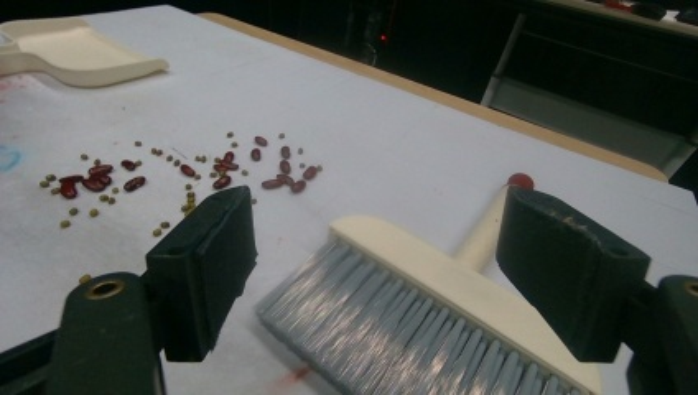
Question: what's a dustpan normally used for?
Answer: It's used to collect dirt or debris swept up with a brush so it can be thrown away.

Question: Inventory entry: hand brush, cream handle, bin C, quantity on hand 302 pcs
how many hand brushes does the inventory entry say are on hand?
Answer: The entry lists 302 pcs on hand.

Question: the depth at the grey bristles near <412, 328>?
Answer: 193 mm.

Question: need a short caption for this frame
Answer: A gripper over a hand brush on a white table, with scattered beans and a dustpan nearby.

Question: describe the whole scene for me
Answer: A white-topped table has dark red beans and small greenish beans scattered across it, with a cream dustpan at the far left. A cream hand brush with grey bristles lies in the foreground, between two dark gripper fingers. The background beyond the table is mostly dark.

